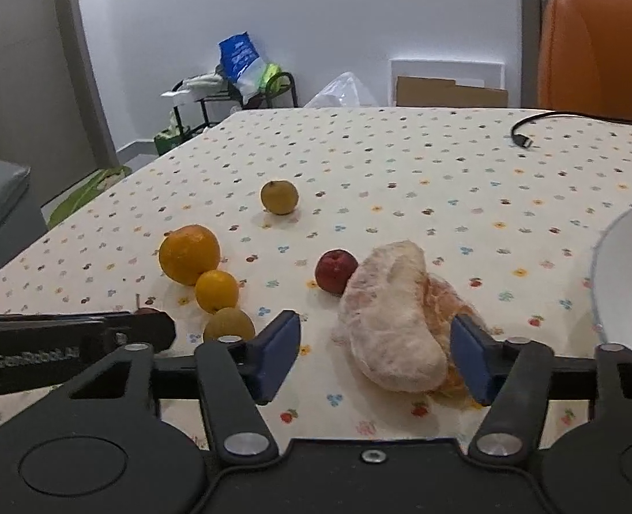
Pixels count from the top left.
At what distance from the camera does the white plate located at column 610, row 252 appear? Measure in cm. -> Around 17.3 cm.
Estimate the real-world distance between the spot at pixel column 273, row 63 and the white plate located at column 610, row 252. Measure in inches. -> My estimate is 76.6 in.
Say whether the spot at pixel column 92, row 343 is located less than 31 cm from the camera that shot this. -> yes
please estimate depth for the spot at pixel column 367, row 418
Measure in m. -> Somewhere near 0.175 m.
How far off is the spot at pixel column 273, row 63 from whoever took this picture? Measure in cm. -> The spot at pixel column 273, row 63 sits about 186.5 cm away.
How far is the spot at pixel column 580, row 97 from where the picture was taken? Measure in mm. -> Close to 426 mm.
